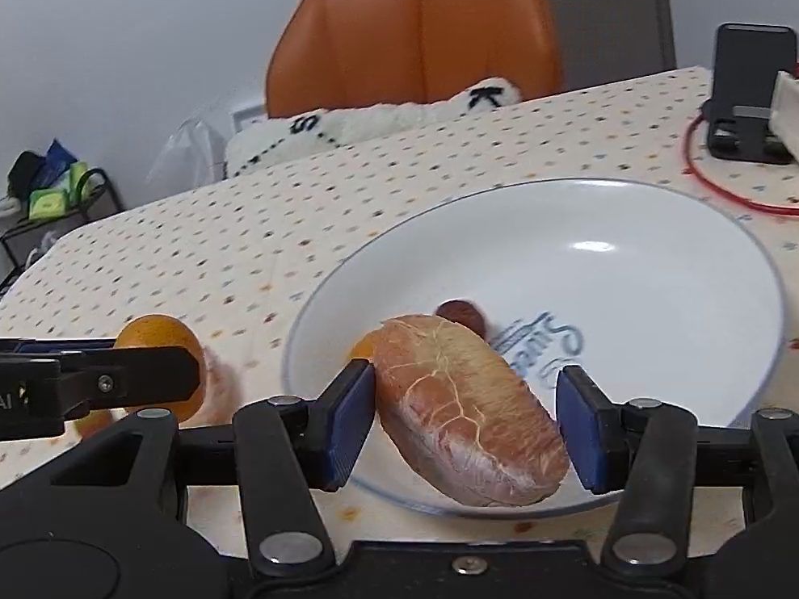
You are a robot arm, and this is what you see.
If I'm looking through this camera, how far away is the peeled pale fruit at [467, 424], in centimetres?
11.8
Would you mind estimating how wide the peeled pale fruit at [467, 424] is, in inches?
1.2
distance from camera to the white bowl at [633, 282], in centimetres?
28.4
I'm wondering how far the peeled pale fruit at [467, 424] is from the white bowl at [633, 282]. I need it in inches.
7.3
